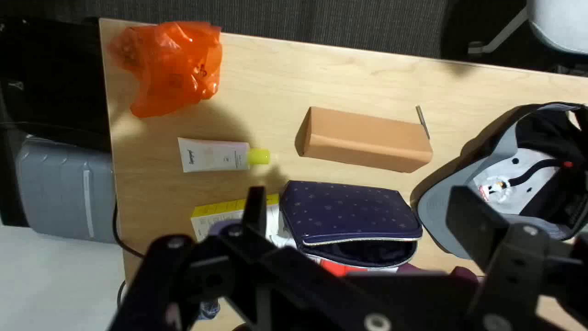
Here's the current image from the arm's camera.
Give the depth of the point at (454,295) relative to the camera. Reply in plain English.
From the lens, the point at (454,295) is about 8.9 centimetres away.
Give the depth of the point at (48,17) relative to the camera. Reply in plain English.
From the lens, the point at (48,17) is about 112.1 centimetres away.
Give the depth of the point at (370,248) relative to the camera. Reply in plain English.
From the lens, the point at (370,248) is about 43.1 centimetres away.
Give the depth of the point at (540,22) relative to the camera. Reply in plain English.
From the lens, the point at (540,22) is about 73.4 centimetres away.
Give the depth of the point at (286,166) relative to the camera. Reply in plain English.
From the lens, the point at (286,166) is about 49.9 centimetres away.
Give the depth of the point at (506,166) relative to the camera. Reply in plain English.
From the lens, the point at (506,166) is about 50.2 centimetres away.
